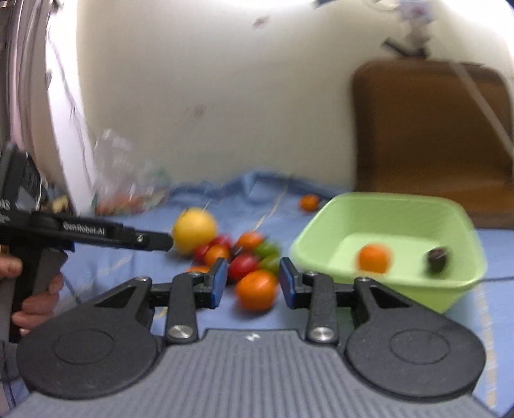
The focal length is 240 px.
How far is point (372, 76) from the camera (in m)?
0.34
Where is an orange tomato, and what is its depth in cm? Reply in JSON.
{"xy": [256, 291], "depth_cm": 21.2}
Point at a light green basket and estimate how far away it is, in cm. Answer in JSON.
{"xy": [413, 225], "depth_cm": 26.4}
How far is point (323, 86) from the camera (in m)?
0.41
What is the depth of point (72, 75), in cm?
64.5
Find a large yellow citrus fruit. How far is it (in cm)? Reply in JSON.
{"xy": [195, 228], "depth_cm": 31.3}
